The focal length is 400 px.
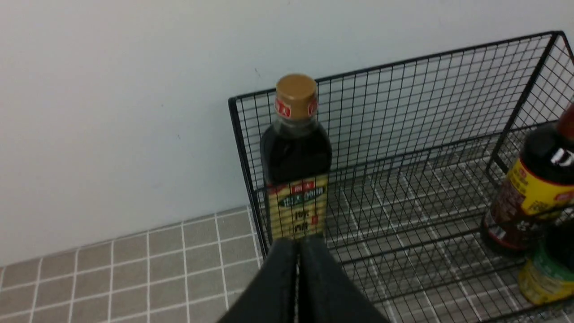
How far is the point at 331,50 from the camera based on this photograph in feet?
1.33

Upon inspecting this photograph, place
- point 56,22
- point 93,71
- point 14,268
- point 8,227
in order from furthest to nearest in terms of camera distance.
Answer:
point 14,268 > point 8,227 > point 93,71 > point 56,22

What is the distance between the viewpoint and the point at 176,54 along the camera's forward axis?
0.37m

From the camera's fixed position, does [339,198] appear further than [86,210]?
Yes

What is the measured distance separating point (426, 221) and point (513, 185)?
0.568 ft

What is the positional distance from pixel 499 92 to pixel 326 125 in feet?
0.76

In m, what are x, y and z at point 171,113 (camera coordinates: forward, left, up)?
(0.419, 0.121, 0.055)

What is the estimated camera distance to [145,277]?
0.54 meters

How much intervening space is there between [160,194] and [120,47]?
219 mm

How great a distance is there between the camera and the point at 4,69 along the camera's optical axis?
339 millimetres

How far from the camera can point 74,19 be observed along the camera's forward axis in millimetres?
322

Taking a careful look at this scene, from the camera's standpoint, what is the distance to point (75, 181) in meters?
0.46

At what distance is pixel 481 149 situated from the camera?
2.091 feet

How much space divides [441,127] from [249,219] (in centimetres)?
29.6

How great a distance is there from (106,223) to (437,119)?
45.5 centimetres

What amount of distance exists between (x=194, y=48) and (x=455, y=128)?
14.66 inches

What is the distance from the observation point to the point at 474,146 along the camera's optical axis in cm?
62.9

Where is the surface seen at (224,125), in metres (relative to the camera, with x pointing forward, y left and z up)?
(0.450, 0.071, 0.046)

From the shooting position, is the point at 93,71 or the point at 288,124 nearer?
the point at 288,124

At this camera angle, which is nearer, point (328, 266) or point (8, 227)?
point (328, 266)

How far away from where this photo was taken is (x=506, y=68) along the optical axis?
48.7 cm

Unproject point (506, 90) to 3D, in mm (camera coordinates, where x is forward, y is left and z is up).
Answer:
(519, -278, 97)

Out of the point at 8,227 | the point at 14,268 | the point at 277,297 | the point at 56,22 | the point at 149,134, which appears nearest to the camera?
the point at 277,297
